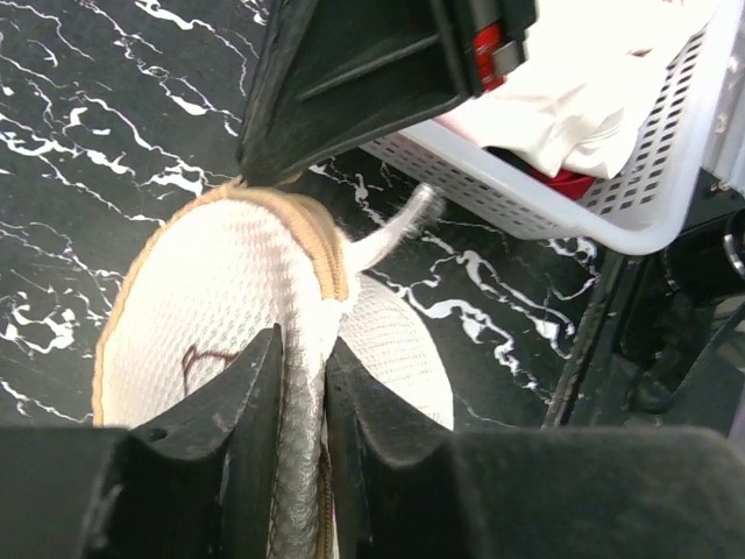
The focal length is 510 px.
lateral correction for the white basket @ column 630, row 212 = right
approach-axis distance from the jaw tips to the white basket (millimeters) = 159
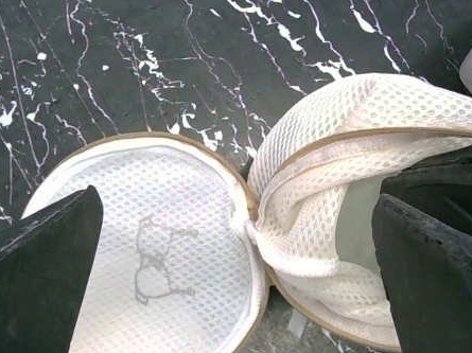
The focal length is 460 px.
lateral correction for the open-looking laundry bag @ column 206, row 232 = left
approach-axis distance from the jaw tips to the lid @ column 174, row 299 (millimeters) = 31
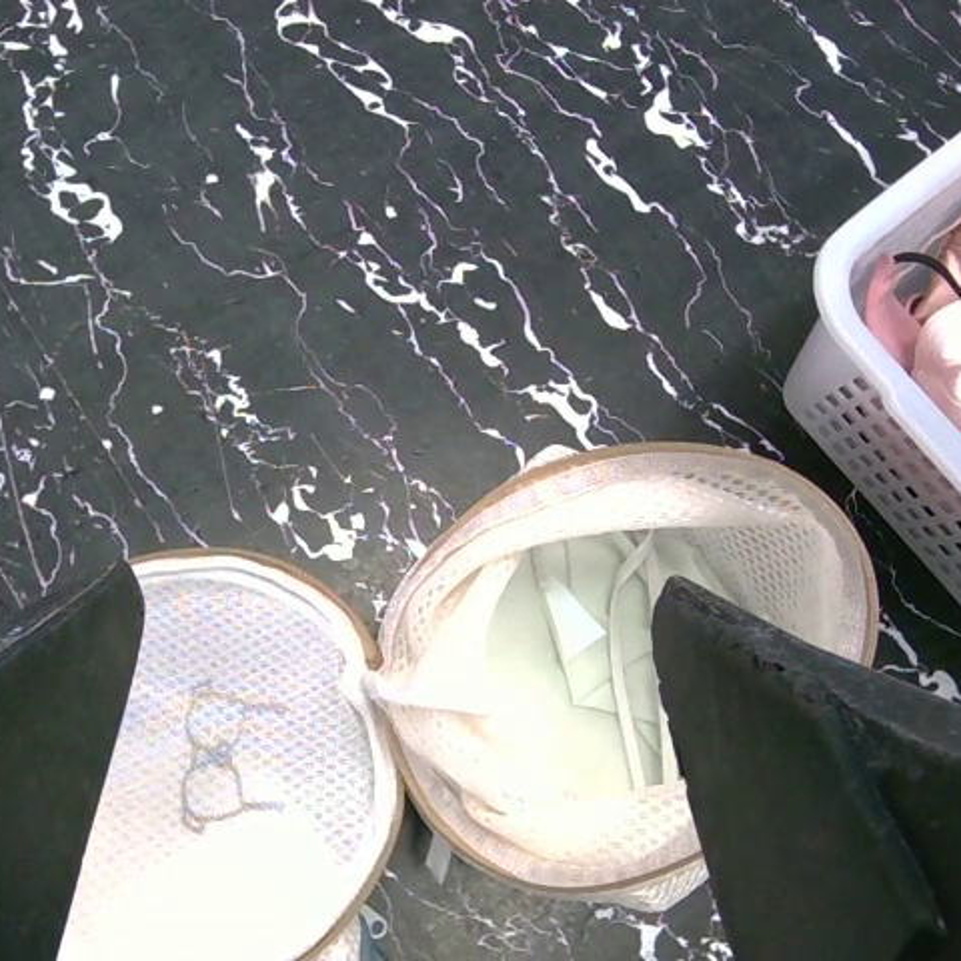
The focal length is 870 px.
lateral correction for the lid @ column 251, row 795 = left
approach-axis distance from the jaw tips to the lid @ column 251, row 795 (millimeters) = 39
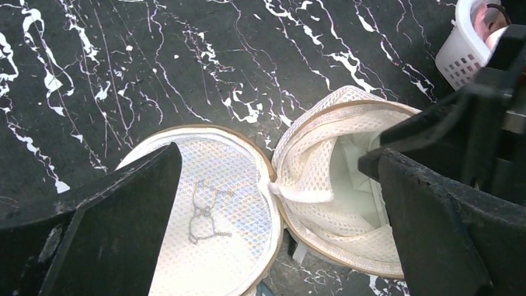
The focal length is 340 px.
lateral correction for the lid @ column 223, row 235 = left
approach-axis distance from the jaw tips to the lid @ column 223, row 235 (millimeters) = 28
